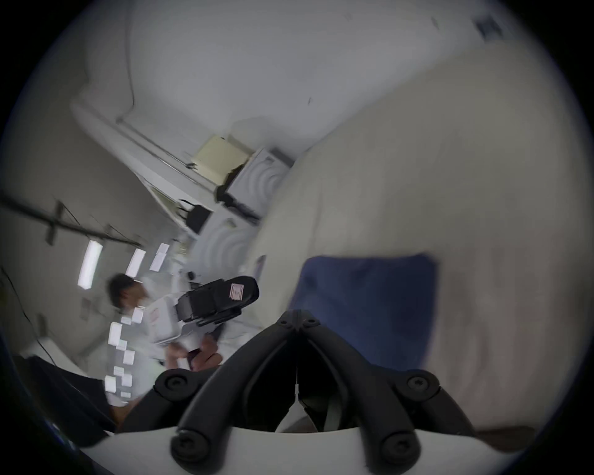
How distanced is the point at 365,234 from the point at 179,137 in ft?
8.762

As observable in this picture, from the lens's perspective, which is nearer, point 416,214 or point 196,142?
point 416,214

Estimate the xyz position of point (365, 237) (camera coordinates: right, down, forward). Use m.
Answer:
(0.117, -0.001, 0.287)

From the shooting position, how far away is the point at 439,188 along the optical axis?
0.189 meters

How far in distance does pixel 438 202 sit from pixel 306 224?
39.4cm

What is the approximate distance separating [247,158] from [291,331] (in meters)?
1.775

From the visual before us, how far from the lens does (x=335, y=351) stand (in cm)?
6.6

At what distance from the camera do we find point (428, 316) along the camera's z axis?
136 mm

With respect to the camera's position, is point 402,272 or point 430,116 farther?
point 430,116

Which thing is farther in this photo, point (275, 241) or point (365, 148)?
point (275, 241)

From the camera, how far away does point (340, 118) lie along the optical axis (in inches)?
39.94

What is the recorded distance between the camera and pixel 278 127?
4.249ft

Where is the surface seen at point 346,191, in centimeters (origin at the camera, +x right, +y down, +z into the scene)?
(12.4, -11.6, 42.0)

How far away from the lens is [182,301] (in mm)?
206

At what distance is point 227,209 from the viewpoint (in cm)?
122.0

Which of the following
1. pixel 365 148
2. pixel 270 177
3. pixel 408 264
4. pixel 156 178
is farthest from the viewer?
pixel 156 178

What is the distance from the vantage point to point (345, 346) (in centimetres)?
6.9

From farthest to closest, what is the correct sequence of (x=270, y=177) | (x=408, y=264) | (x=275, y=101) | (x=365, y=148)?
(x=270, y=177) → (x=275, y=101) → (x=365, y=148) → (x=408, y=264)

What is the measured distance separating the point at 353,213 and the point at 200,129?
2.145 m

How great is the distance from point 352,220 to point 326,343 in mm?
298

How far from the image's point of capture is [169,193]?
2.076 m

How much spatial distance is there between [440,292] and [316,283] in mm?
227

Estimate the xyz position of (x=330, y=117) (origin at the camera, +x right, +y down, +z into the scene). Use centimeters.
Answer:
(23.8, -84.4, 103.8)
